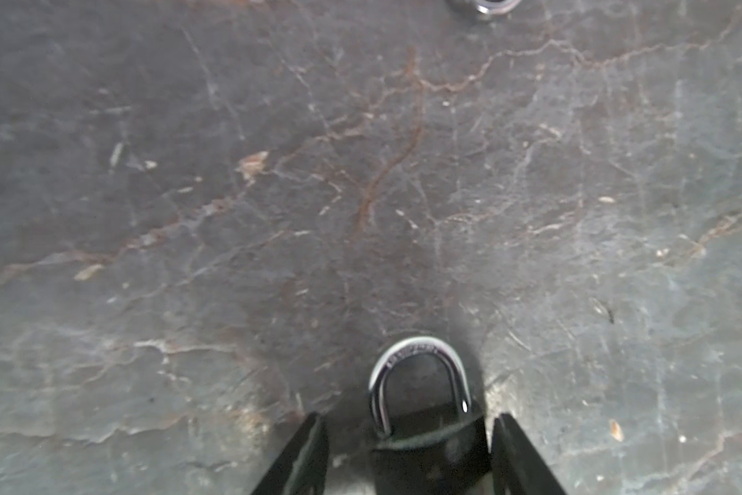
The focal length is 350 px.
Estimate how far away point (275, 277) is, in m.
0.092
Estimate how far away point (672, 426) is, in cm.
11.3
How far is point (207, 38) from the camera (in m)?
0.084
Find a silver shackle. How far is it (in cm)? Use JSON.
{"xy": [422, 345], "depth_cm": 9.9}
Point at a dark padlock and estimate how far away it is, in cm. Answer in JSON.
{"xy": [428, 454], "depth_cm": 8.7}
